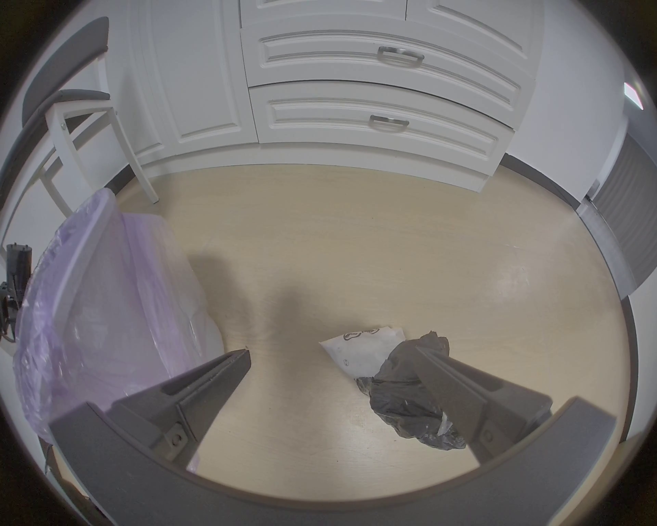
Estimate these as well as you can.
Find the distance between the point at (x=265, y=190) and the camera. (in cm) That's 47.3 centimeters.
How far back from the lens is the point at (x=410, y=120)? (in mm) Depth: 378 millimeters.
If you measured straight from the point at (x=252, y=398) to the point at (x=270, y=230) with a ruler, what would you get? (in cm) Just about 31.8 centimeters.
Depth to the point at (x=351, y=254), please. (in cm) 34.3 centimeters or so.
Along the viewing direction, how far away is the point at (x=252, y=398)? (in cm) 20.1 centimeters from the camera.
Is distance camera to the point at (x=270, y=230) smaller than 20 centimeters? No.
